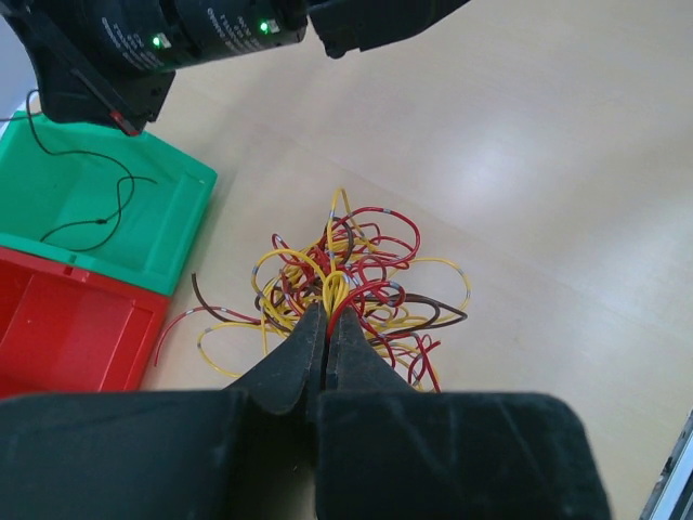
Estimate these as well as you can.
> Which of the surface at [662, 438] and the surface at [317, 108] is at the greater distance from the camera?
Looking at the surface at [662, 438] and the surface at [317, 108], the one further back is the surface at [317, 108].
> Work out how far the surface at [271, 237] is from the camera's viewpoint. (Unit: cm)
The camera sees the surface at [271, 237] at a depth of 38.9 cm.
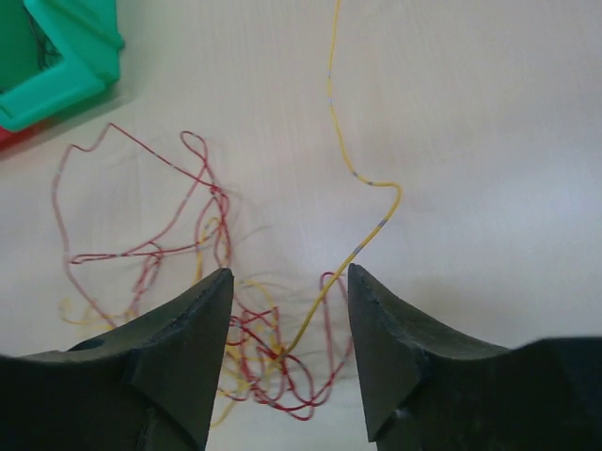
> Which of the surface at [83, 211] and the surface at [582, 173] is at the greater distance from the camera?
Looking at the surface at [83, 211] and the surface at [582, 173], the one further back is the surface at [83, 211].
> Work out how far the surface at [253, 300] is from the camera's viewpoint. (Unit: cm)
The camera sees the surface at [253, 300] at a depth of 24.5 cm.
